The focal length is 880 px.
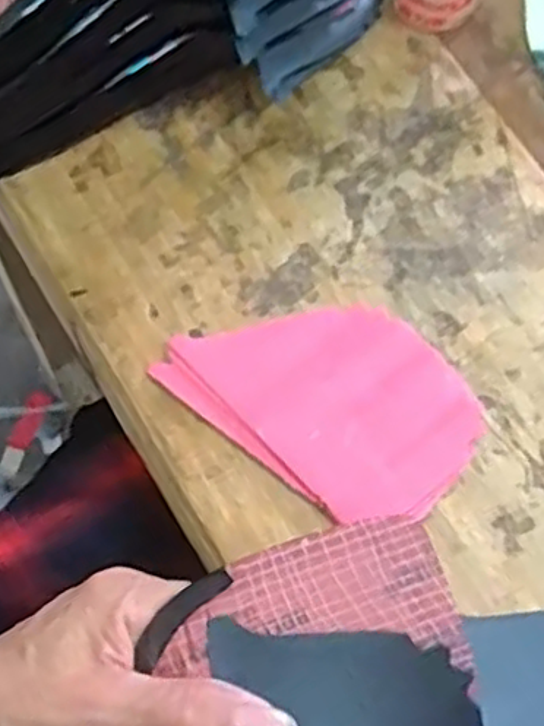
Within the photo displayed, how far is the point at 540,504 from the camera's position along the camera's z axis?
408 mm

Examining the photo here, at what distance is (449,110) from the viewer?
48.9cm

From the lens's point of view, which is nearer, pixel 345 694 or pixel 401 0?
pixel 345 694

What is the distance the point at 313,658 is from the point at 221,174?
0.887 ft

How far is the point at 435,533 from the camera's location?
40.0 cm

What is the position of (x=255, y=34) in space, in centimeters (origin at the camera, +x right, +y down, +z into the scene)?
(-0.9, -14.4, 42.4)

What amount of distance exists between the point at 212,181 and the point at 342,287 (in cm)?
8.6

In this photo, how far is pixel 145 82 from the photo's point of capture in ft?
1.48

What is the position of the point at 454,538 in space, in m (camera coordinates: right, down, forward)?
(0.082, 0.080, 0.399)

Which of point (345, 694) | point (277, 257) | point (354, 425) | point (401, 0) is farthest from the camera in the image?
point (401, 0)

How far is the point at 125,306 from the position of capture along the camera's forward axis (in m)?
0.43

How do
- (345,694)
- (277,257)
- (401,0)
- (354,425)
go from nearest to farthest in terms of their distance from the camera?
(345,694)
(354,425)
(277,257)
(401,0)

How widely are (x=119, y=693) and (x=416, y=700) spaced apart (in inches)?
3.70

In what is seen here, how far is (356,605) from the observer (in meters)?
0.29

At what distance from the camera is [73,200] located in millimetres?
453

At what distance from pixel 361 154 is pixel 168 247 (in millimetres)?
111

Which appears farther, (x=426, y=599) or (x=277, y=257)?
(x=277, y=257)

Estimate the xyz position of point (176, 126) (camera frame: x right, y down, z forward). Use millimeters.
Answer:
(-51, -120, 476)

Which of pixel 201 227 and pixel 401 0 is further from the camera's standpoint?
pixel 401 0

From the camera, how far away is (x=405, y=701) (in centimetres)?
27.2

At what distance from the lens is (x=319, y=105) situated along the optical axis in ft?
1.59

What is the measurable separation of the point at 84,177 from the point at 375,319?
0.538 feet

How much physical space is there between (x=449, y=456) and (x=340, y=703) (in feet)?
0.52
